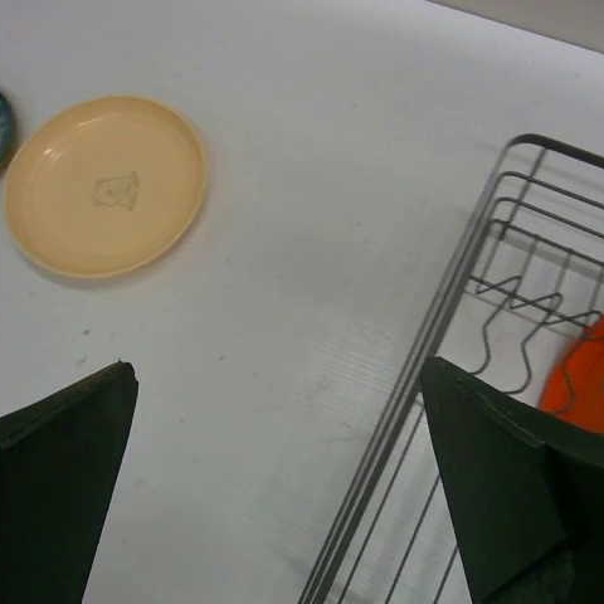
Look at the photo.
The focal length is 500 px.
Prompt: If someone blew on the plate near column 107, row 185 from the side facing away from the middle of the photo, which way would it drift in the image, left or right? Return JSON.
Response: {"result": "right"}

Prompt: Suppose the picture is rotated 270 degrees counterclockwise. Is the dish rack near column 574, row 233 then in the top or bottom half? Return JSON.
Response: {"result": "bottom"}

Prompt: Which way does the dish rack near column 574, row 233 travel if it's shoved inward, toward the photo's middle, left or right? Return JSON.
Response: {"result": "left"}

